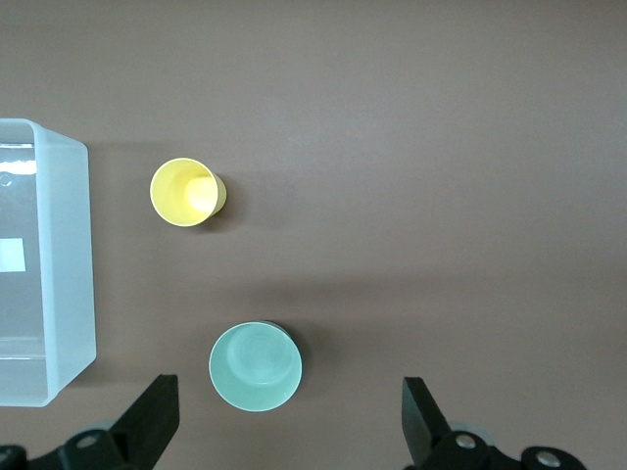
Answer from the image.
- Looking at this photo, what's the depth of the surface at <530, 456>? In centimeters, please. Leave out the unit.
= 9.6
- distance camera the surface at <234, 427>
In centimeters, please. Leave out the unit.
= 54.3
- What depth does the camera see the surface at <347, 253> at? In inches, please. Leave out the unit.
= 20.2
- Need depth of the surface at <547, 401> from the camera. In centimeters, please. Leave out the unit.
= 53.3
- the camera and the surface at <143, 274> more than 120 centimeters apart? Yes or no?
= No.
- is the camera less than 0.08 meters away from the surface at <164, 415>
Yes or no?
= No.
